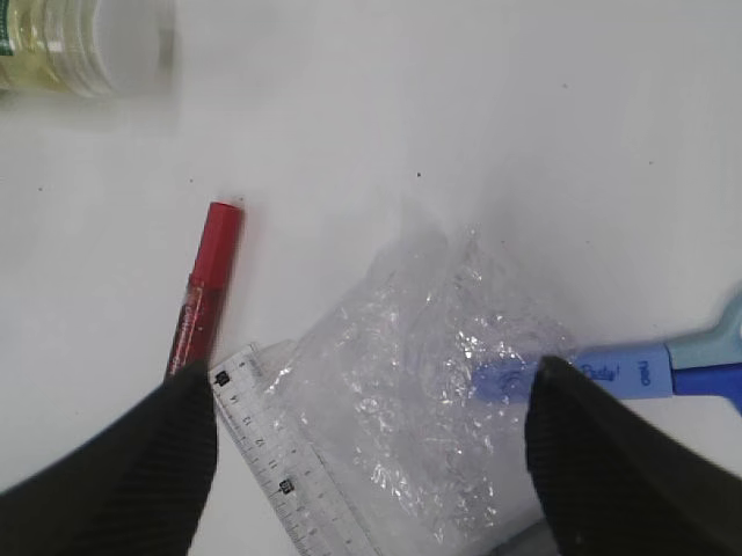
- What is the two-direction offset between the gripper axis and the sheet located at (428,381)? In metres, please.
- 0.024 m right; 0.061 m down
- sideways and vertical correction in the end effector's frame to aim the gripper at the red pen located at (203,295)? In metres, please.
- 0.062 m left; 0.032 m down
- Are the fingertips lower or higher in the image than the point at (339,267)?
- lower
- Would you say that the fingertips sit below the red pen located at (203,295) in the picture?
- yes
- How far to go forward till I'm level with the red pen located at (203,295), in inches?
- 3.8 in
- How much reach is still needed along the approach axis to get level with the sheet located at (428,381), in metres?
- 0.078 m
